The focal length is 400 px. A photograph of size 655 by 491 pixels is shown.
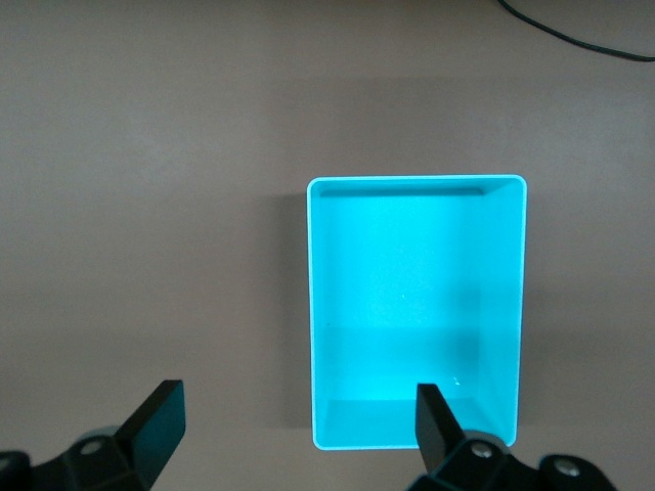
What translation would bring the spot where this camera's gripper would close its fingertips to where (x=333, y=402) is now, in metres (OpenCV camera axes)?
(0.015, 0.160, 0.395)

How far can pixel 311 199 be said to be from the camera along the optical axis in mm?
443

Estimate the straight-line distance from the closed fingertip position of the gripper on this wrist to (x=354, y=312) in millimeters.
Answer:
390

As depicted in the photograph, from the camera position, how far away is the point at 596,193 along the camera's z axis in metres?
0.53

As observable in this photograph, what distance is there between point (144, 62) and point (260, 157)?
0.19 m

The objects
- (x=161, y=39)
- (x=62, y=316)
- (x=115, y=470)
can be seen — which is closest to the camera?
(x=115, y=470)

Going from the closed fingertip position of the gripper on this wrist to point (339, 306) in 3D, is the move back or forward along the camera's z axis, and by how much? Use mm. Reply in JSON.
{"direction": "forward", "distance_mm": 385}

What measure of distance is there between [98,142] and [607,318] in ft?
2.42

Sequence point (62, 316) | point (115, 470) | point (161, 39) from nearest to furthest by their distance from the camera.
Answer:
point (115, 470)
point (161, 39)
point (62, 316)

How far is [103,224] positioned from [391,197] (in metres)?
0.39

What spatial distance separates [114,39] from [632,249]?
0.75m

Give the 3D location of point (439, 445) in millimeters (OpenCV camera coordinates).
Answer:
(33, 59, 117)

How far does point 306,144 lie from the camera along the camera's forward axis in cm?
52.5

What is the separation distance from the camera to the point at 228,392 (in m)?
0.56

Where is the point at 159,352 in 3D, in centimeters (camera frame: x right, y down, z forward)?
(-24.3, 15.0, 55.9)

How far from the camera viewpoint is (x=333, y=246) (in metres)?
0.54

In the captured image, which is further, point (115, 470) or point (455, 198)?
point (455, 198)

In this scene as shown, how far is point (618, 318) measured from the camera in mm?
547

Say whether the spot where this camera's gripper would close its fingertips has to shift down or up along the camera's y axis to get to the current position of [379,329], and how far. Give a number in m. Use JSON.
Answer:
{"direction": "down", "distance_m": 0.056}

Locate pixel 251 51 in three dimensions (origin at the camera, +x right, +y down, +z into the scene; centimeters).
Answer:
(-10.2, -25.5, 51.3)

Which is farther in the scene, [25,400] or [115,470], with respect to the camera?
[25,400]

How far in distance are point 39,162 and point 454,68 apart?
569 mm

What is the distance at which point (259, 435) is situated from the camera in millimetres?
572

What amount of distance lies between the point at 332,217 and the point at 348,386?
0.24 metres

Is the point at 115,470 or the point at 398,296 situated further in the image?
the point at 398,296

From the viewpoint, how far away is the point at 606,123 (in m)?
0.52

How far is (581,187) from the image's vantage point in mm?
528
